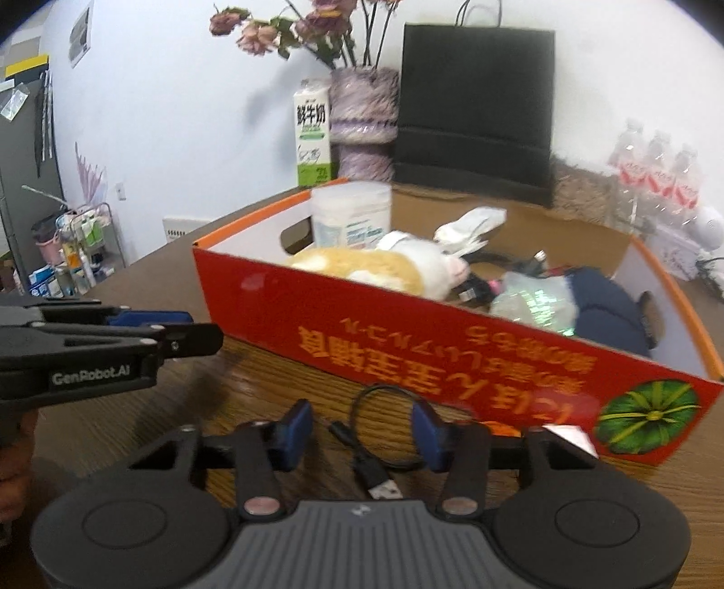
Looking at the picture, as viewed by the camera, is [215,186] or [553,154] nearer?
[553,154]

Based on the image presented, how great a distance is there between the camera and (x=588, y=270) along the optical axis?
0.694 feet

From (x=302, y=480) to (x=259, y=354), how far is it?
3.95 inches

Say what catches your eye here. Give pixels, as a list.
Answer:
- black USB cable (371, 471)

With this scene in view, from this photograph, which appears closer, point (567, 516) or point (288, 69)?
point (567, 516)

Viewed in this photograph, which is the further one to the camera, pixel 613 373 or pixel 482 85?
pixel 482 85

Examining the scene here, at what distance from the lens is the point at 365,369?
185mm

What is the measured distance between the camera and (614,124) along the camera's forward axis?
1.263 ft

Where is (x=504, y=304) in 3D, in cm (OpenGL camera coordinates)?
(8.3, 1.3, -18.6)

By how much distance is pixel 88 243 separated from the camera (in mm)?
1130

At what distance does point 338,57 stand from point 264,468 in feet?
2.103

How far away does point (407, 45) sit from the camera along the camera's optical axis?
40.3 cm

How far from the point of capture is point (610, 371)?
11.7 centimetres

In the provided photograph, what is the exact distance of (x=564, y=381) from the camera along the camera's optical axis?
0.132 metres

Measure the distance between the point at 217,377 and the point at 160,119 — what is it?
115.3 cm

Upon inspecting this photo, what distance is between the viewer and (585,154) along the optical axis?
1.469 ft

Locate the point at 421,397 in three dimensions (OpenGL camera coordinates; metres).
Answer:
(0.032, -0.038, -0.180)

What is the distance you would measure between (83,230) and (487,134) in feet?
5.290
